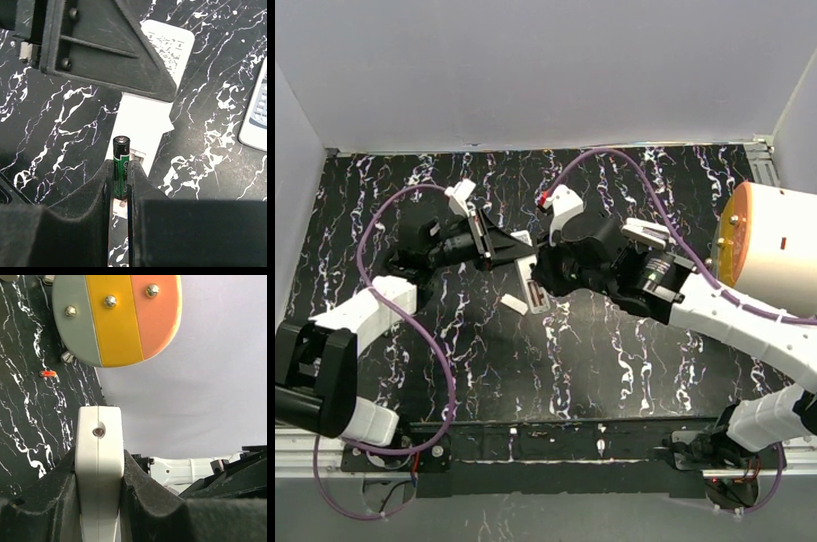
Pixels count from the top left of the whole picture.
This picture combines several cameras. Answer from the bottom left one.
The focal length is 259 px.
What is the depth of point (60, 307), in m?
0.483
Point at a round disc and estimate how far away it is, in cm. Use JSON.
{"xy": [117, 311], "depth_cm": 45.8}
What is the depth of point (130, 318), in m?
0.457
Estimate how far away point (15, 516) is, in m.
0.042
